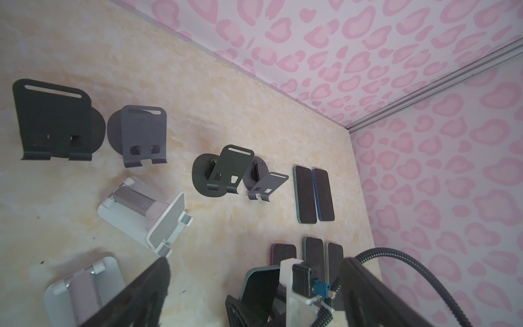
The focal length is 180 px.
Identify whether the dark phone at (304, 185) is left or right of the gripper in the image. Right
what depth is the dark phone at (304, 185) at 50.9cm
